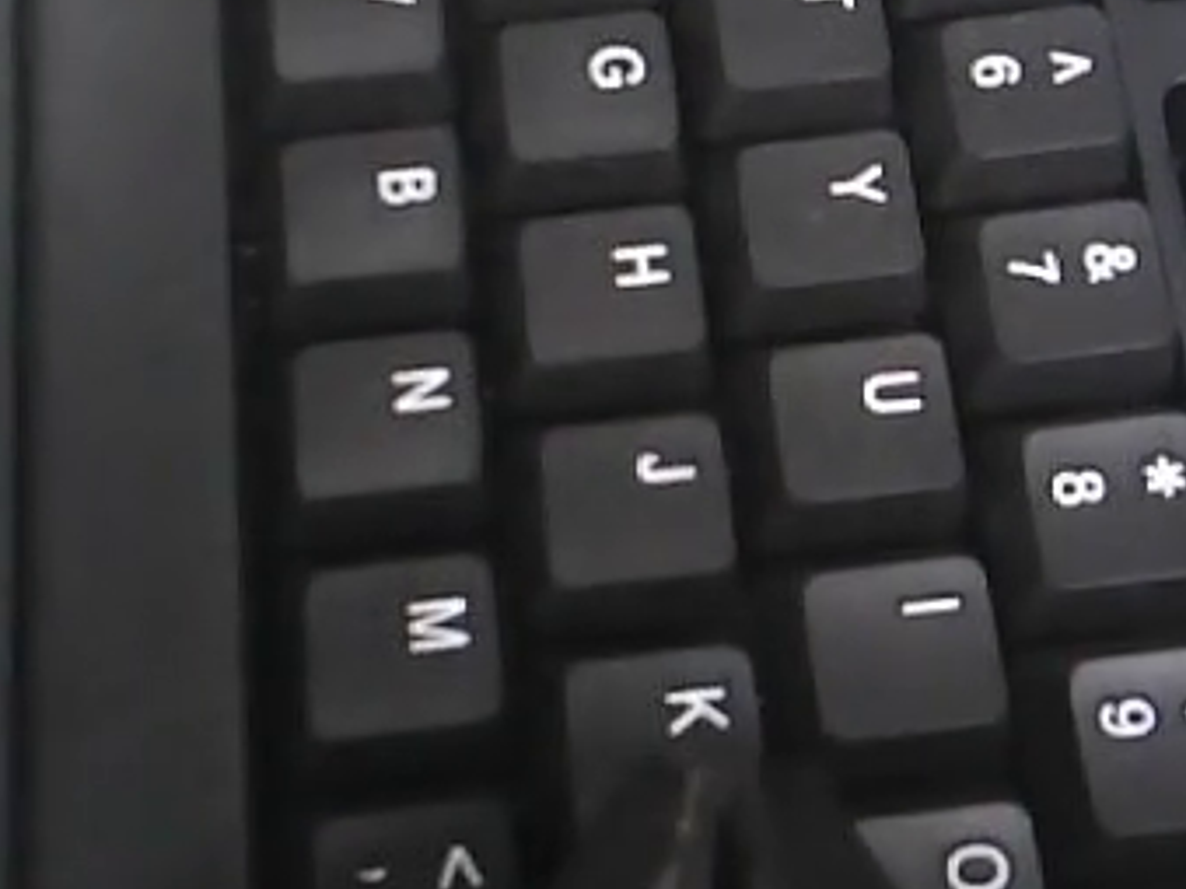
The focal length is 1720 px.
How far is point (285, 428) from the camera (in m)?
0.137
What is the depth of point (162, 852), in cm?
12.6
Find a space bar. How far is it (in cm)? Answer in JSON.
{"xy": [138, 862], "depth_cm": 12.6}
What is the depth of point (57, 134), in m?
0.146
